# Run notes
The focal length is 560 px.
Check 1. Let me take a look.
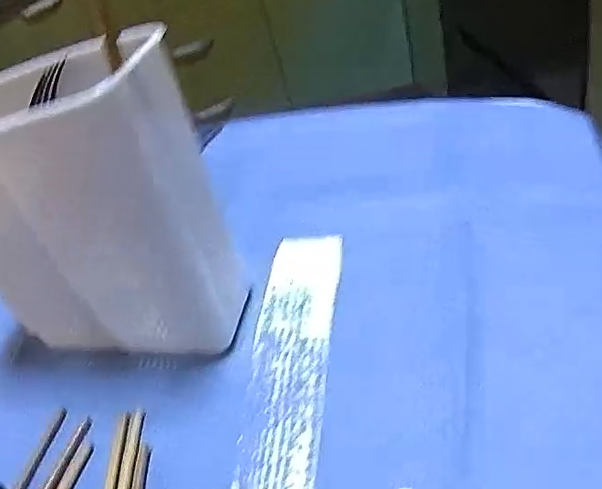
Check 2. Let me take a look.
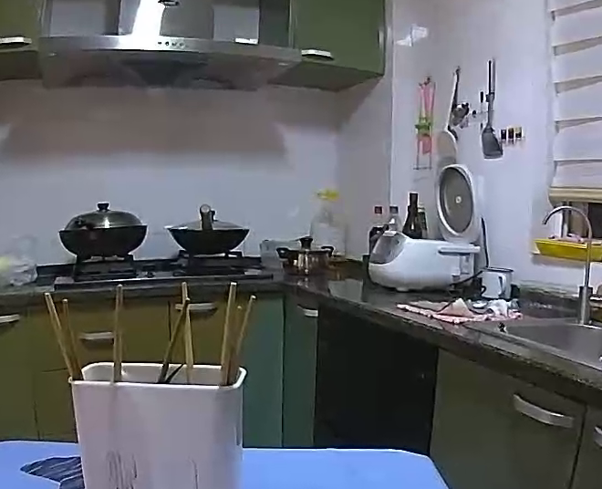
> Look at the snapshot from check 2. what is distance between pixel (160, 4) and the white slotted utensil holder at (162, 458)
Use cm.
About 197.4 centimetres.
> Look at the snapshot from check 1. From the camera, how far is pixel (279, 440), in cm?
About 24.3 centimetres.
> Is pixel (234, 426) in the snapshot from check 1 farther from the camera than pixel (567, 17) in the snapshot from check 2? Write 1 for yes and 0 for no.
0
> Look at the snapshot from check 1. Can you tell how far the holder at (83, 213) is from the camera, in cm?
About 22.4 centimetres.
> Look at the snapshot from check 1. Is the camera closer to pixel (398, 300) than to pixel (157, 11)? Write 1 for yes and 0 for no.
1
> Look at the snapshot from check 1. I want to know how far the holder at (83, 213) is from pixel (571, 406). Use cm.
About 22.8 centimetres.
